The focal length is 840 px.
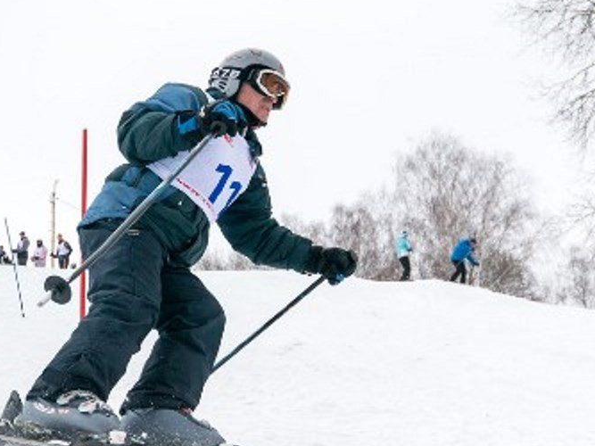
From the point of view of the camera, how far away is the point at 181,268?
332 centimetres

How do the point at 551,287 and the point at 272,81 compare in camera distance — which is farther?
the point at 551,287

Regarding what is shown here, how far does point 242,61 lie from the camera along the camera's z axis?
11.1 ft

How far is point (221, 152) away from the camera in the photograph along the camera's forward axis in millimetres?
3271

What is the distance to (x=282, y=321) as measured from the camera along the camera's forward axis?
10.1 meters

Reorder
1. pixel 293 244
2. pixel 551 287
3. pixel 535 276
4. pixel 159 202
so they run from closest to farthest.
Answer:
pixel 159 202 < pixel 293 244 < pixel 535 276 < pixel 551 287

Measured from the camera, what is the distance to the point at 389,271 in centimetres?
3258

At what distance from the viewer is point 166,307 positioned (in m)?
3.31

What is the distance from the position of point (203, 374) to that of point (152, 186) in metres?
0.77

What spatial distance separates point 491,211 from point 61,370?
27.9 meters

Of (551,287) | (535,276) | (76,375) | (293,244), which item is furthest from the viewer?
(551,287)

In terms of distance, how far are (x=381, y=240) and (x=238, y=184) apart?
98.8 feet

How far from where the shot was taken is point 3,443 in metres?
2.62

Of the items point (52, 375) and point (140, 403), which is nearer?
point (52, 375)

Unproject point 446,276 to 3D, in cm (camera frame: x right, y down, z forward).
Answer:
(497, 180, 2809)

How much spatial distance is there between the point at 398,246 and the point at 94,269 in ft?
47.6

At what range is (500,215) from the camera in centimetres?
2941

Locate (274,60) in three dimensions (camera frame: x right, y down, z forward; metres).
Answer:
(-0.09, -0.66, 3.40)

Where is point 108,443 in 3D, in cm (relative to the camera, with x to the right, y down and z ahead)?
(-54, 63, 237)

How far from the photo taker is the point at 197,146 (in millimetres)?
2952

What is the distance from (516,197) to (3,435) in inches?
1107

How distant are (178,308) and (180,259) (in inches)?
7.7

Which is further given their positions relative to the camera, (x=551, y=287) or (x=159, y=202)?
(x=551, y=287)
